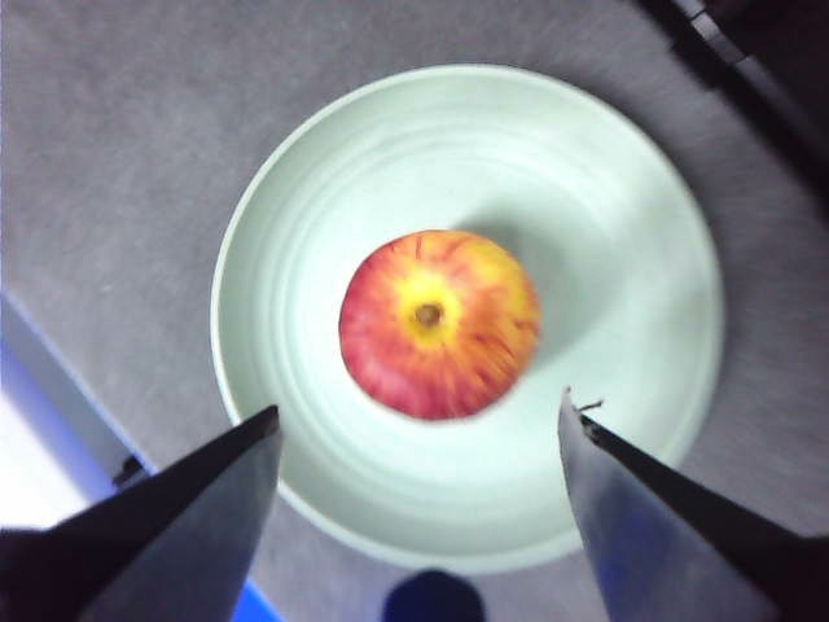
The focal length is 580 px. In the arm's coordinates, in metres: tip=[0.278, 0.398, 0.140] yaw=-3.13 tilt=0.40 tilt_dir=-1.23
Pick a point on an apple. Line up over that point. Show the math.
Apple: pixel (438, 314)
Where the gripper would land: (445, 391)
Error right in the picture ≈ -0.003 m
Error up in the picture ≈ 0.025 m
Picture right, in the arm's axes = (cos(yaw), sin(yaw)) = (cos(-3.13), sin(-3.13)) = (-1.000, -0.012)
Picture up, in the arm's axes = (-sin(yaw), cos(yaw)) = (0.012, -1.000)
Move = error right × picture right + error up × picture up = -0.003 × (-1.000, -0.012) + 0.025 × (0.012, -1.000) = (0.003, -0.025) m
Goal = tip + move = (0.278, 0.398) + (0.003, -0.025) = (0.281, 0.373) m
Distance to move = √(0.003² + (-0.025)²) = 0.025 m
Lined up to begin with (within 0.02 m)? 0.025 ≥ 0.02, so no
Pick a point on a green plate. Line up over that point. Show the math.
Green plate: pixel (505, 154)
Where the gripper would land: (445, 391)
Error right in the picture ≈ 0.018 m
Error up in the picture ≈ 0.090 m
Picture right, in the arm's axes = (cos(yaw), sin(yaw)) = (cos(-3.13), sin(-3.13)) = (-1.000, -0.012)
Picture up, in the arm's axes = (-sin(yaw), cos(yaw)) = (0.012, -1.000)
Move = error right × picture right + error up × picture up = 0.018 × (-1.000, -0.012) + 0.090 × (0.012, -1.000) = (-0.017, -0.090) m
Goal = tip + move = (0.278, 0.398) + (-0.017, -0.090) = (0.261, 0.308) m
Distance to move = √((-0.017)² + (-0.090)²) = 0.092 m
Lined up to begin with (within 0.02 m)? 0.092 ≥ 0.02, so no
